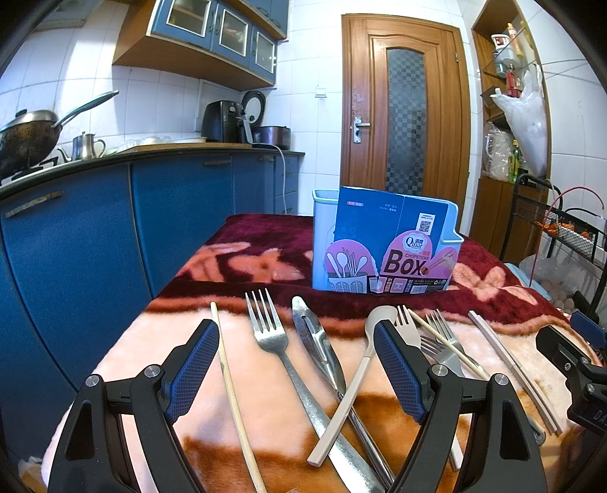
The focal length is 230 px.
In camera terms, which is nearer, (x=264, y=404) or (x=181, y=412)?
(x=181, y=412)

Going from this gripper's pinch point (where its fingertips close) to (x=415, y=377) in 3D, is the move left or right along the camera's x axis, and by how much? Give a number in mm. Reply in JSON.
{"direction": "right", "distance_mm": 41}

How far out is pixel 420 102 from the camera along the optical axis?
1089 millimetres

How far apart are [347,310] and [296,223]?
306 millimetres

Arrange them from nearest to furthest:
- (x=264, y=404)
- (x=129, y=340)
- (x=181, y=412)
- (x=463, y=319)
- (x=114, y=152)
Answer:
(x=181, y=412)
(x=264, y=404)
(x=129, y=340)
(x=463, y=319)
(x=114, y=152)

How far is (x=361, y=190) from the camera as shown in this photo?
8.33 inches

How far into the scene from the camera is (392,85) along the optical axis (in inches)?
43.50

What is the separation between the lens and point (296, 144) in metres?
1.50

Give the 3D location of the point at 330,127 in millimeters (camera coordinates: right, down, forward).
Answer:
(213, -875, 1377)

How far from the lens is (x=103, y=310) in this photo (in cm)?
44.2

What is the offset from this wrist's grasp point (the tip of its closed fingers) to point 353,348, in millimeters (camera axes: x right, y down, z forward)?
(46, 39, 51)

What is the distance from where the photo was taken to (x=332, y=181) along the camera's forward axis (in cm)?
152.3

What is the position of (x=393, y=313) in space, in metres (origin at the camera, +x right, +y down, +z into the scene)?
(0.089, 0.051, 0.203)

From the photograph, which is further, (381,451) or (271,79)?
(271,79)

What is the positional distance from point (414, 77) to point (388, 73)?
170 millimetres

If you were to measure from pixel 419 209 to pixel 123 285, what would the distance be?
26.52 inches

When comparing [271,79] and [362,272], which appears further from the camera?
[271,79]

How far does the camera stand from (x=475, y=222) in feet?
3.60

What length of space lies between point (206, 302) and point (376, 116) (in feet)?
4.91

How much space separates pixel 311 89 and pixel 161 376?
1.73 m

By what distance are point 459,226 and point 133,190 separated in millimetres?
1724

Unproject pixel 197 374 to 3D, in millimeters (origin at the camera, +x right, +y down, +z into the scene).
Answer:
(-42, 48, 82)

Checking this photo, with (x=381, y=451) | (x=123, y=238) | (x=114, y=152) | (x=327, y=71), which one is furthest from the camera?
(x=327, y=71)

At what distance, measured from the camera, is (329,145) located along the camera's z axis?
4.699 ft

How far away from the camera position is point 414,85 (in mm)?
1053

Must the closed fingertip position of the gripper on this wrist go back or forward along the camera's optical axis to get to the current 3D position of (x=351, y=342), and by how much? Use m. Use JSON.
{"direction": "forward", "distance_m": 0.057}

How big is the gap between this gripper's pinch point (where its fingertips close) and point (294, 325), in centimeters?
8.0
